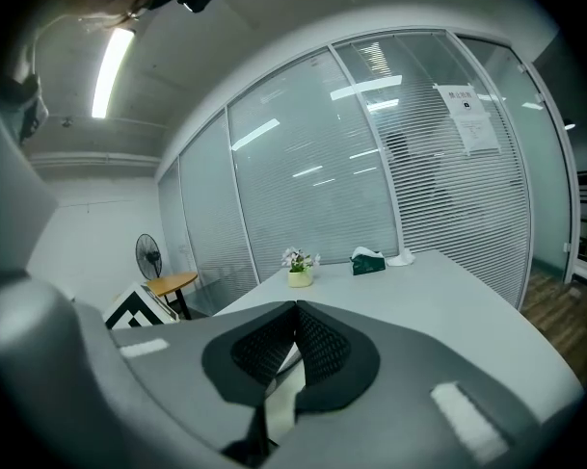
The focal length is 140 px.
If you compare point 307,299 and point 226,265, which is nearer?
point 307,299

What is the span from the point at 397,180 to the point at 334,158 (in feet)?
1.24

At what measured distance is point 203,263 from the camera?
1569mm

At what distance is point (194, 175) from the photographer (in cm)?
141.5

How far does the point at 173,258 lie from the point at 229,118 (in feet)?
7.54

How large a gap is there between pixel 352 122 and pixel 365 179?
36.0cm

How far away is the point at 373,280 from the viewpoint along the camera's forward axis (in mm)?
539

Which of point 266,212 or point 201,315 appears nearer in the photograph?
point 266,212

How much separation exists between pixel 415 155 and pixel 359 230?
1.746 ft

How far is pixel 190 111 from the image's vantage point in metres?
1.34

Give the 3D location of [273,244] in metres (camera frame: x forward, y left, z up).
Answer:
(1.071, 0.150, -0.072)

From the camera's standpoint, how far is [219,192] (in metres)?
1.25

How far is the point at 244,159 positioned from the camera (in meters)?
1.06

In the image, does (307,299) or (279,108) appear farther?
(279,108)

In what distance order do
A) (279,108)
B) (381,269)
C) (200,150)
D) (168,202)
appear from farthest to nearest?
(168,202) → (200,150) → (279,108) → (381,269)

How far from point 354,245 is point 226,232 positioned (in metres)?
1.08

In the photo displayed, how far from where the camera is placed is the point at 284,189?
0.96 metres

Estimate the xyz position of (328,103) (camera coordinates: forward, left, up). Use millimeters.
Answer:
(717, -218, 836)

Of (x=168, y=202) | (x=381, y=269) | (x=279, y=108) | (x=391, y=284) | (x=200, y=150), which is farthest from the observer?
(x=168, y=202)

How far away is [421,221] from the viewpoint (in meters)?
0.62

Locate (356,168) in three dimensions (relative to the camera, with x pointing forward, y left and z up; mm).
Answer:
(739, -355, 376)

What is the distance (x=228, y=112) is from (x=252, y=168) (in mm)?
718

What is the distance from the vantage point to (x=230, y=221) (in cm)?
123.2
